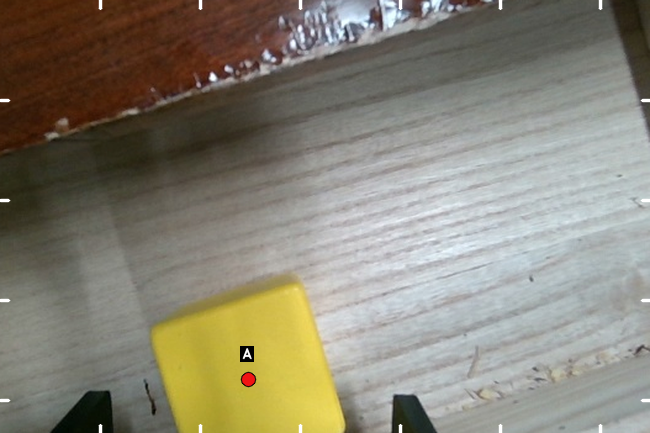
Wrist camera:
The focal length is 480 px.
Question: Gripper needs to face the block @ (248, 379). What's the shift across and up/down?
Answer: 0.001 m to the left, 0.018 m up

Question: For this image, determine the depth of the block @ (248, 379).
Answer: 0.144 m

